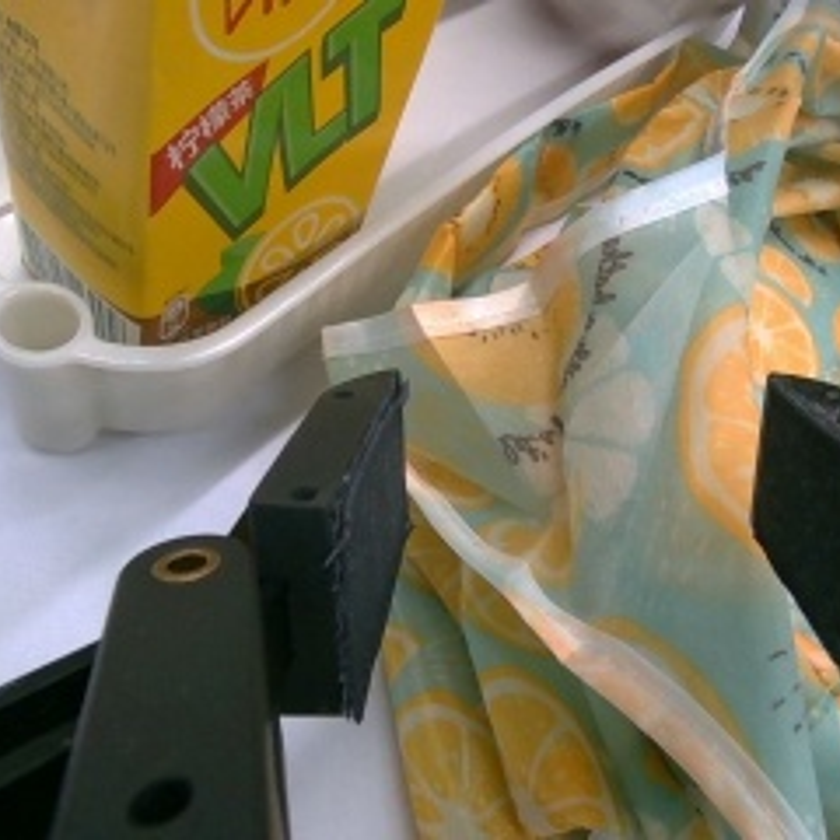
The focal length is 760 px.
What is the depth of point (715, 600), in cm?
10.7
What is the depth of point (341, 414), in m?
0.092
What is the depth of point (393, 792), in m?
0.149
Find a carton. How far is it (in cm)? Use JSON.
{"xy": [201, 113], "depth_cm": 11.7}
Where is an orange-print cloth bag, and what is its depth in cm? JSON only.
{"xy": [803, 222], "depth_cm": 30.0}
